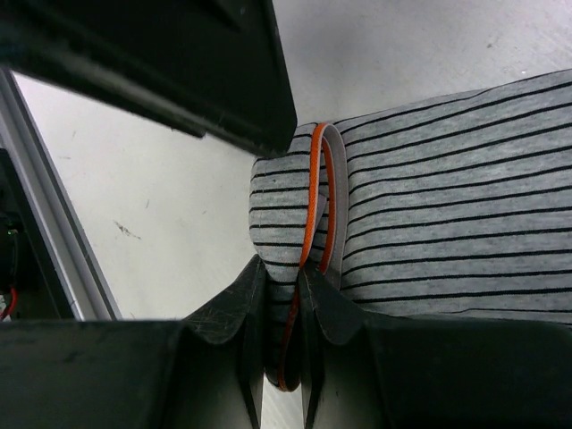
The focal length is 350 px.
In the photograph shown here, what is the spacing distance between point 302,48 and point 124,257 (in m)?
0.169

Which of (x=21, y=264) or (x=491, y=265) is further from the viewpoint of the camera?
(x=21, y=264)

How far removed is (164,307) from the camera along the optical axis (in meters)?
0.209

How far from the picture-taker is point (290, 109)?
0.101 meters

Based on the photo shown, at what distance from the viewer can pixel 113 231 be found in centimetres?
23.6

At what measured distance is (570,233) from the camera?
0.106 m

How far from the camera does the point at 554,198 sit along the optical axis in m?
0.108

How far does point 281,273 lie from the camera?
0.124m

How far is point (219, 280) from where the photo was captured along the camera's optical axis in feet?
0.612

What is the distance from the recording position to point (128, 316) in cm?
22.7

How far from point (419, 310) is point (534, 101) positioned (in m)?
0.080

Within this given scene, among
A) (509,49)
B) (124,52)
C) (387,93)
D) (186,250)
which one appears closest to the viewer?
(124,52)

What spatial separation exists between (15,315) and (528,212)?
366 millimetres

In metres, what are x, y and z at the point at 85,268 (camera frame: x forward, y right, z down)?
(0.254, -0.145, 0.040)

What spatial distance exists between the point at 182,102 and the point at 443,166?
9.4cm

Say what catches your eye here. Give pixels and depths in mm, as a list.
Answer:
- underwear (447, 179): 124 mm

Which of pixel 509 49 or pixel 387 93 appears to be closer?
pixel 509 49

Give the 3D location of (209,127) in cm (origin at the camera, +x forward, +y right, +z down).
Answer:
(8.4, -1.8, -2.0)
